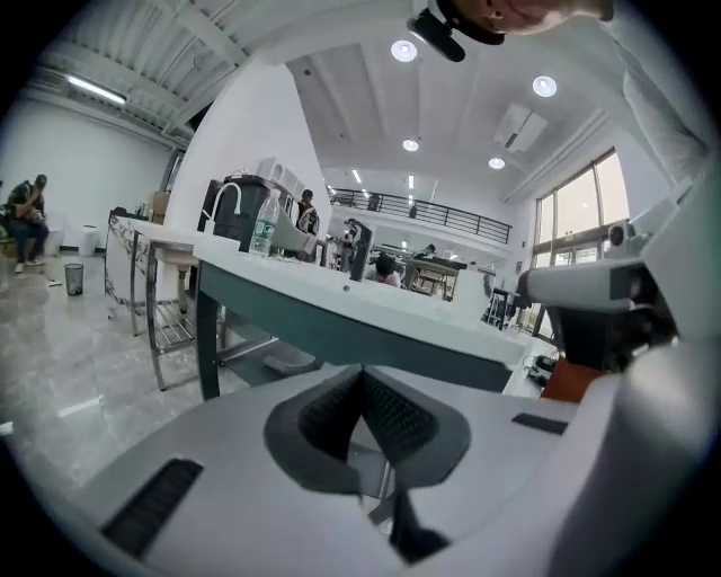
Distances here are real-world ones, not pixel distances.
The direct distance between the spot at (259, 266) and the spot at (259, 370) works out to 392 mm.
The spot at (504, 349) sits 171 mm from the camera.
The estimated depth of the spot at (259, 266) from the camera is 271 mm.
